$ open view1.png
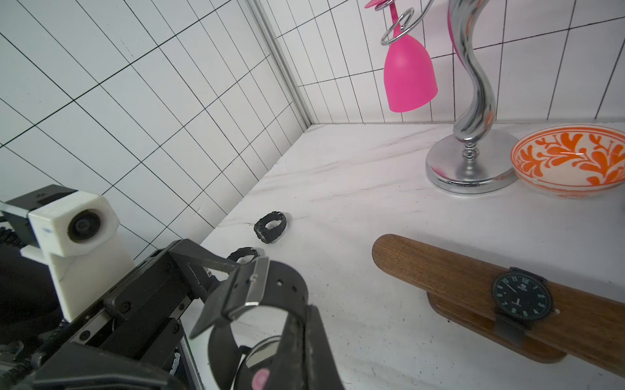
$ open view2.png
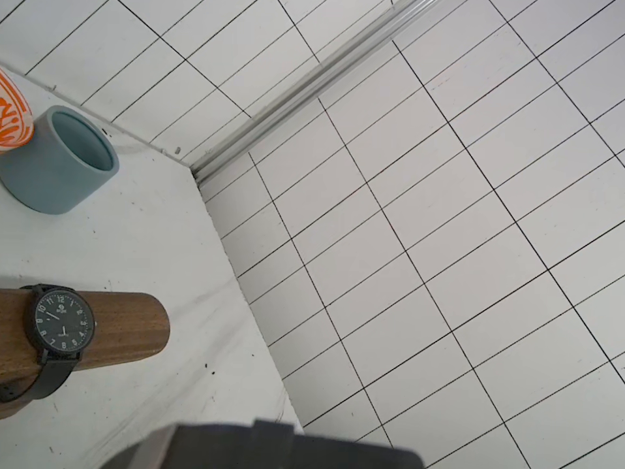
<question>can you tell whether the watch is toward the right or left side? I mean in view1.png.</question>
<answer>right</answer>
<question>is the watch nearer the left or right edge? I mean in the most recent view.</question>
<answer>left</answer>
